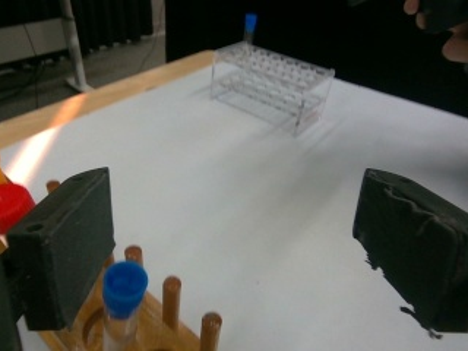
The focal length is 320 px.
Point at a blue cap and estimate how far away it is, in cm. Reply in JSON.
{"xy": [126, 280], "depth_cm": 11.8}
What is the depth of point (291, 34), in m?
1.095
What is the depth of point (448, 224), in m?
0.063
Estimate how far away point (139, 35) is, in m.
2.576
